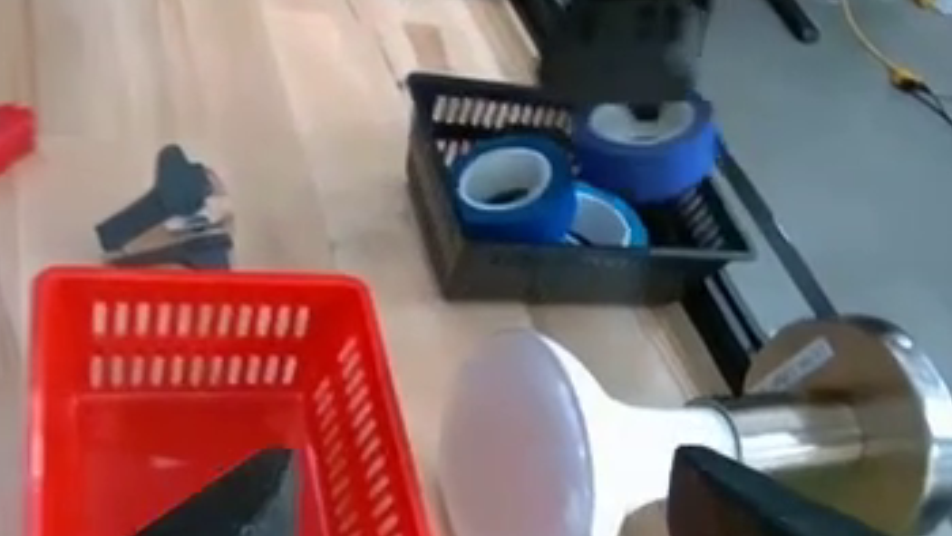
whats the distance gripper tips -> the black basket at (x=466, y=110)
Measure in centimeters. The black basket at (x=466, y=110) is 36.1 cm away.
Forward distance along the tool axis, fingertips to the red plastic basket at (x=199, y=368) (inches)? About 8.1 in.
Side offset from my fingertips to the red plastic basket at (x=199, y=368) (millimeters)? Roughly 91 mm to the left.
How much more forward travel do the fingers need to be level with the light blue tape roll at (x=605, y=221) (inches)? 13.1 in or so.
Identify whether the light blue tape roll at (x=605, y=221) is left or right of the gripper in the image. I'd say right.
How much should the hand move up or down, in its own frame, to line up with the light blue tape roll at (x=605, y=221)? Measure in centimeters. You'd move 4.8 cm down.
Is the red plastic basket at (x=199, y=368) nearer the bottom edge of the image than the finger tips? No.
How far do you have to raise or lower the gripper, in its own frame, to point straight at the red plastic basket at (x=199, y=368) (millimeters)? It's 73 mm down in the gripper's frame.
